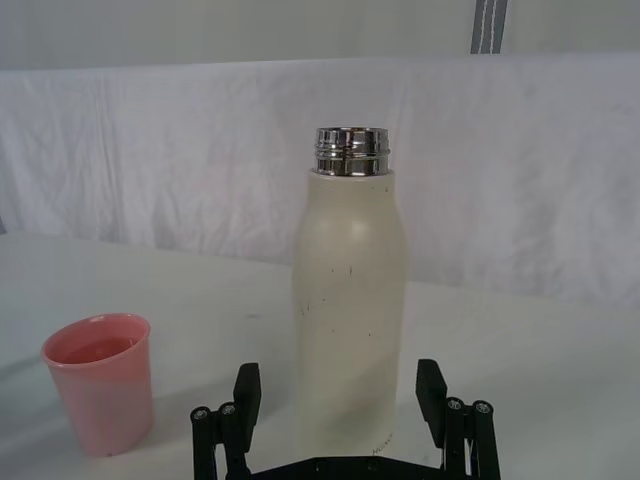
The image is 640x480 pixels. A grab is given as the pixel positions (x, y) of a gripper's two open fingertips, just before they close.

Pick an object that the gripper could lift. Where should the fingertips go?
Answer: [[30, 394], [169, 352]]

